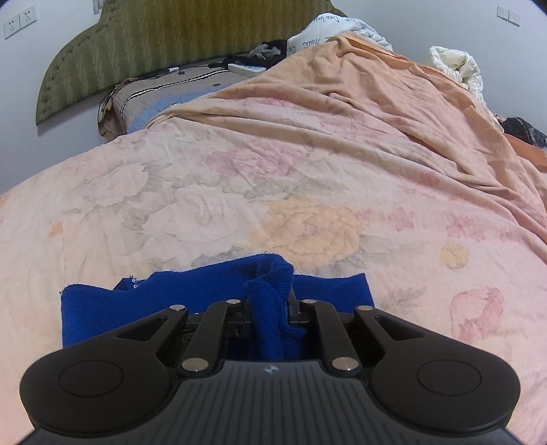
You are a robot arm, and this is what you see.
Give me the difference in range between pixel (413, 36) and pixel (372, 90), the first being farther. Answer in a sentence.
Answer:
The additional distance from the camera to pixel (413, 36), beyond pixel (372, 90), is 80.7 cm.
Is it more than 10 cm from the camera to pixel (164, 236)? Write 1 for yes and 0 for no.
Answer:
1
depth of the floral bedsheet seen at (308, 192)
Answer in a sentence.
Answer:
The floral bedsheet seen at (308, 192) has a depth from the camera of 26.9 cm.
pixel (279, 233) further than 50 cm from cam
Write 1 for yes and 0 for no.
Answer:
0
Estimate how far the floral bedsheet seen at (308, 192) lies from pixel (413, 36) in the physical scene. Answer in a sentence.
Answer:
The 3D distance between pixel (413, 36) and the floral bedsheet seen at (308, 192) comes to 186.7 cm.
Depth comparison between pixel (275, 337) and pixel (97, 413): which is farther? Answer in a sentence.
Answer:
Comparing how far pixel (275, 337) and pixel (97, 413) are from the camera, the farther is pixel (275, 337).
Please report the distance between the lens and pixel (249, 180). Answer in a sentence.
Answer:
From the lens, pixel (249, 180) is about 28.8 cm away.
